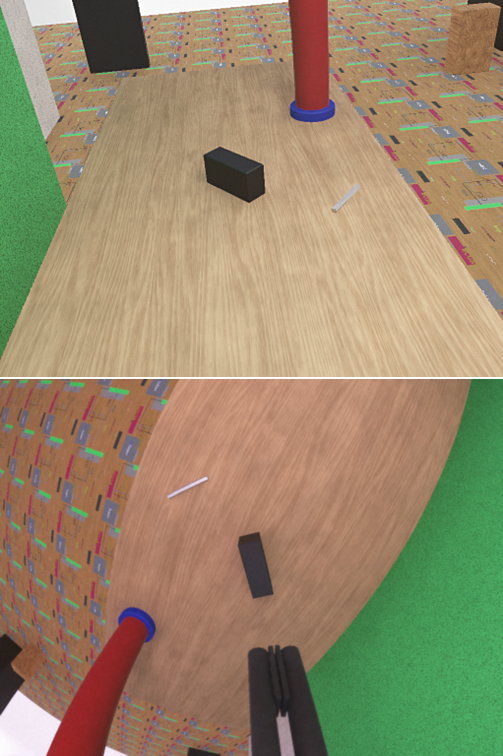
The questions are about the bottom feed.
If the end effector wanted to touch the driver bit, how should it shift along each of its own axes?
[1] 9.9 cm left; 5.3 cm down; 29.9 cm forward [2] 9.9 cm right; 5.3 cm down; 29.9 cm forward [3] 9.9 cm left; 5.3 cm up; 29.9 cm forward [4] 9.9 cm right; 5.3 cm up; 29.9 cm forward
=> 3
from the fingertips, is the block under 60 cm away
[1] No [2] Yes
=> 2
